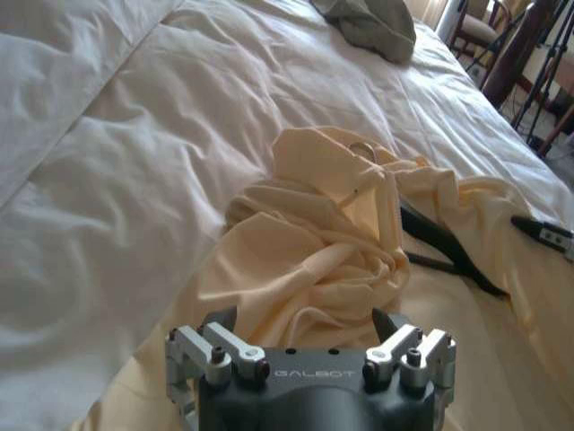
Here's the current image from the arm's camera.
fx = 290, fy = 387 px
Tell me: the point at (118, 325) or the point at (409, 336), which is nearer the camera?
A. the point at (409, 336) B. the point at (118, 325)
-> A
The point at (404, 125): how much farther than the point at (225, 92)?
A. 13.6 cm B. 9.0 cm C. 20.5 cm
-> A
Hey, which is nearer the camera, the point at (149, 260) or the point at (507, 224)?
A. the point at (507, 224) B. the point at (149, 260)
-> B
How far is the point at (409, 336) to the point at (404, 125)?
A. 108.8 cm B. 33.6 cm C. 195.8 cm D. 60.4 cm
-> D
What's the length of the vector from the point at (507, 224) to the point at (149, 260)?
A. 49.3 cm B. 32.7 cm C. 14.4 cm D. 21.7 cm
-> A
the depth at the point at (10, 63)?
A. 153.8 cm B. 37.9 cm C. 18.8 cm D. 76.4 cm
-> B
